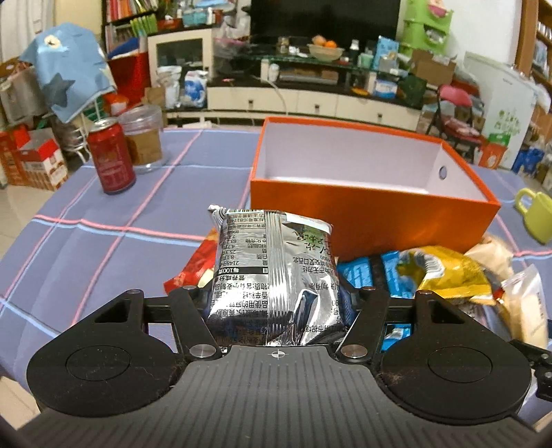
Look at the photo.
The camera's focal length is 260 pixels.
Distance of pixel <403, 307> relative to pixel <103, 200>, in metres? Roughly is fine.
Approximately 0.42 metres.

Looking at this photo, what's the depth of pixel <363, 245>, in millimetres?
Around 257 millimetres.

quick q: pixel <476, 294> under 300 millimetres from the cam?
Yes

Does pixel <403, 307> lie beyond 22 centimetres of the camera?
No

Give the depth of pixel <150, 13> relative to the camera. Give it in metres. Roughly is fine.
1.29 metres from the camera.

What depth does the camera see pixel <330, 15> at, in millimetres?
That's 1284 millimetres.

